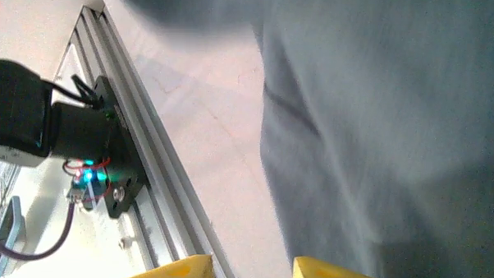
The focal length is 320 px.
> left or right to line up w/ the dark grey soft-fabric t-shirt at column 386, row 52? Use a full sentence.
To grasp the dark grey soft-fabric t-shirt at column 386, row 52, the jaws have to slide right.
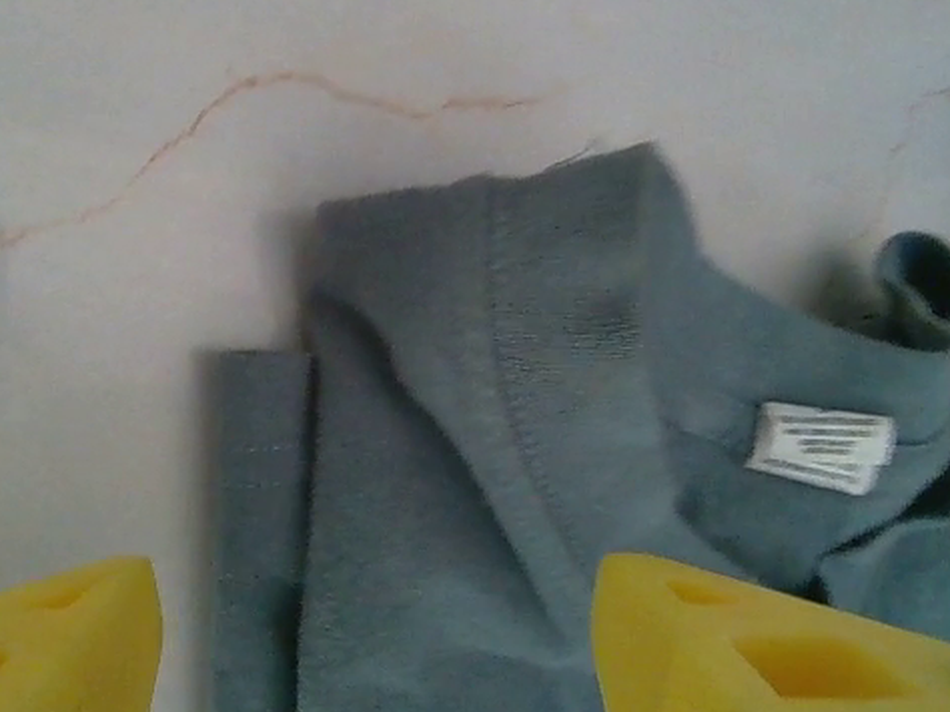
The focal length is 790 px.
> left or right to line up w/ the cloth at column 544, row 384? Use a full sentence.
To grasp the cloth at column 544, row 384, the jaws have to slide right.
